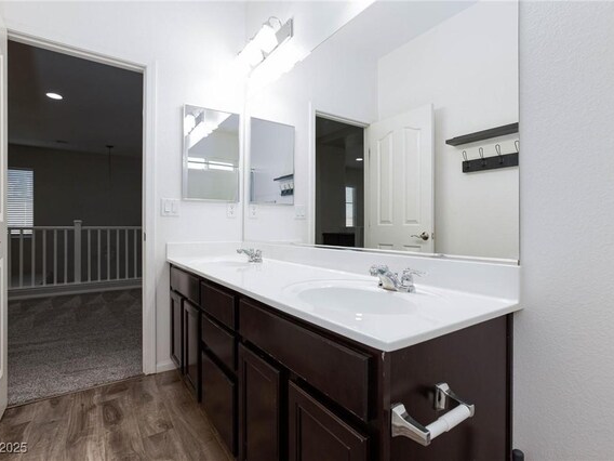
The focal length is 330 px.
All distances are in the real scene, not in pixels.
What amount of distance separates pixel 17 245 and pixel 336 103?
22.5 ft

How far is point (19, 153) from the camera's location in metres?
6.31

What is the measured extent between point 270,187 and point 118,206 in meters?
6.21

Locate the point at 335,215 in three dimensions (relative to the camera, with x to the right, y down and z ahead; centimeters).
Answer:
(15, -7, 167)

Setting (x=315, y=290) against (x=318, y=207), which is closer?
(x=315, y=290)

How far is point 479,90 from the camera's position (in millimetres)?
1061

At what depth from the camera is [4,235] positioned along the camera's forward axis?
1.77 m

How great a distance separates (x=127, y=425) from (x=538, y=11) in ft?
7.54

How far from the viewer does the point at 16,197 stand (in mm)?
6328

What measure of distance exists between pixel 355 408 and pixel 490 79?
3.37 feet

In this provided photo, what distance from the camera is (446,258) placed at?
113 cm

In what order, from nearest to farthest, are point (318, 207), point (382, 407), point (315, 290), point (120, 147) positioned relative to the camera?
point (382, 407) → point (315, 290) → point (318, 207) → point (120, 147)

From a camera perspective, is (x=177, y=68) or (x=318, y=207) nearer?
(x=318, y=207)

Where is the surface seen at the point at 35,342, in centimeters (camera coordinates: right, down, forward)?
(-221, 91, 272)

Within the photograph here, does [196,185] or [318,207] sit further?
[196,185]

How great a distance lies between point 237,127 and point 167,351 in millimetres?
1682

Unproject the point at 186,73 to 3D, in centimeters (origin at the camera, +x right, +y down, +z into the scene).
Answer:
(-84, -109, 231)

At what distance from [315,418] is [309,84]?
1.73 metres

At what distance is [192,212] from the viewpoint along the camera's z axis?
7.69 ft

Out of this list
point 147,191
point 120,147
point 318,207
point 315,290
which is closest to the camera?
point 315,290

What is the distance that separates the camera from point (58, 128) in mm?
5147

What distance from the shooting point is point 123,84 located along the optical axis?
3460mm

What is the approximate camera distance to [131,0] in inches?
83.4
